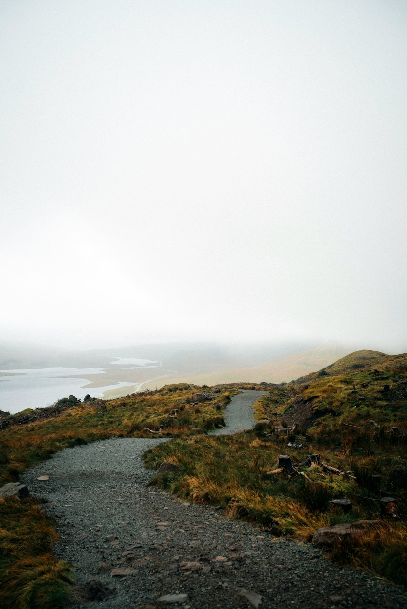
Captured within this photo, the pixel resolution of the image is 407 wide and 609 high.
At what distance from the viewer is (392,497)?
23.6ft

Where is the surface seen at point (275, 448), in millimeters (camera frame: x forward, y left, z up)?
(13680, -3646, -7292)

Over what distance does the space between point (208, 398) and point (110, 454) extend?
23.0 m

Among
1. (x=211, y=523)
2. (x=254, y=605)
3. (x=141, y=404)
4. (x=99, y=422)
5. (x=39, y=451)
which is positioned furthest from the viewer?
(x=141, y=404)

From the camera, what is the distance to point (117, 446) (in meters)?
17.2

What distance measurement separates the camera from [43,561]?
4863 millimetres

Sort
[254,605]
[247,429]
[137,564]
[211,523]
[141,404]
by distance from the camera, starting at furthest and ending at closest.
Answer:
[141,404], [247,429], [211,523], [137,564], [254,605]

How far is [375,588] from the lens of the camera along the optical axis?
165 inches

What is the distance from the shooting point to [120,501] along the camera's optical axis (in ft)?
28.9

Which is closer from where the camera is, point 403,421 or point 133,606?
point 133,606

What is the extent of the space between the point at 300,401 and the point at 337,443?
39.5 feet

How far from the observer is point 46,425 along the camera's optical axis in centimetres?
2944

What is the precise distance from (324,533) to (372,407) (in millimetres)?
15264

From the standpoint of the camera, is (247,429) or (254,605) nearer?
(254,605)

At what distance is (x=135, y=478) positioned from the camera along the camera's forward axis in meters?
11.1

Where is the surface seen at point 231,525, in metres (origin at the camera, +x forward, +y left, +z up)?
(6.93, -0.71, -5.66)

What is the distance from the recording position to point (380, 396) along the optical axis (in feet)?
63.7

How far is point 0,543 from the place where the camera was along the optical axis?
531 centimetres

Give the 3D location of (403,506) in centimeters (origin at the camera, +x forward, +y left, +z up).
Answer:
(686, -507, -513)

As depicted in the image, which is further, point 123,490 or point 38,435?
point 38,435

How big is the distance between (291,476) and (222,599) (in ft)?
20.0

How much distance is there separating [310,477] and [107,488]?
7296 millimetres

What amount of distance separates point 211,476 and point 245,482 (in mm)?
1345
